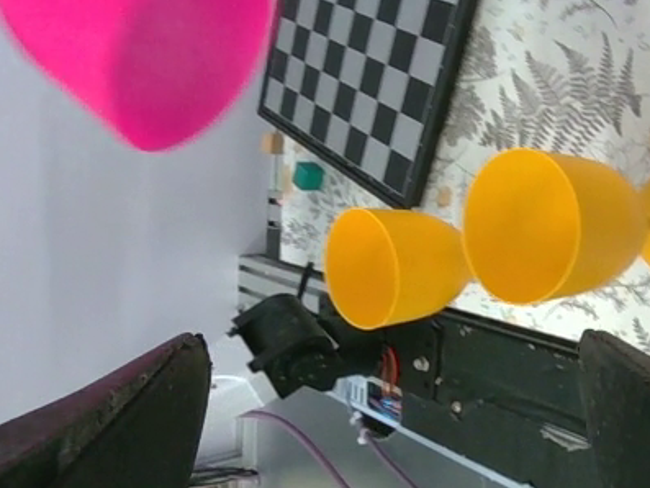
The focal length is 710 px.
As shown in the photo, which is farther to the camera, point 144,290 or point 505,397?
point 144,290

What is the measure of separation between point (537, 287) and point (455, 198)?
267 millimetres

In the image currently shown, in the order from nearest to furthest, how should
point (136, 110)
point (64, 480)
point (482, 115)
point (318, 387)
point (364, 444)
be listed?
point (64, 480)
point (136, 110)
point (482, 115)
point (318, 387)
point (364, 444)

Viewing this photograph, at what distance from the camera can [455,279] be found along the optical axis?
49.1 cm

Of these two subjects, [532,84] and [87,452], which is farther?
[532,84]

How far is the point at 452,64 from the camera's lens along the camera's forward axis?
61.5cm

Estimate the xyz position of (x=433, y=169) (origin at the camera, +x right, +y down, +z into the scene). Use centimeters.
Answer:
(10.3, -7.0, 66.1)

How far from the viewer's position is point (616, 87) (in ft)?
1.626

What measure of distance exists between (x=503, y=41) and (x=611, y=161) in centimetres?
14.9

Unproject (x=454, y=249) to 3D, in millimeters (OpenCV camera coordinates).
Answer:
(91, 4, 486)

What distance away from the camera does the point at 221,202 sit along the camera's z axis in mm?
969

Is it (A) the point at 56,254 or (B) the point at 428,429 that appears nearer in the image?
(B) the point at 428,429

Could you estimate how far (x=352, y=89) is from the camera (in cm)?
72.9

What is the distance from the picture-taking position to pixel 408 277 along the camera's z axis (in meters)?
0.459

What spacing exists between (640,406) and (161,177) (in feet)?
2.805

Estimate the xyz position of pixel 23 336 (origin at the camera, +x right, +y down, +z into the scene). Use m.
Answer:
(-0.344, 0.107, 0.851)

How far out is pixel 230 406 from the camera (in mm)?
654

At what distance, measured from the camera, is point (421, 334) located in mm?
668

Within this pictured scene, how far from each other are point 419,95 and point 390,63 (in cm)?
5.6

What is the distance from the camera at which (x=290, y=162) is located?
0.876 m

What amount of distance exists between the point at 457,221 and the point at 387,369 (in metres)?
0.175

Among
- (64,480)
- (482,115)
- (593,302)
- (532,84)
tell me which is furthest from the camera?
(482,115)

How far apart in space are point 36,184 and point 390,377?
45.8 cm
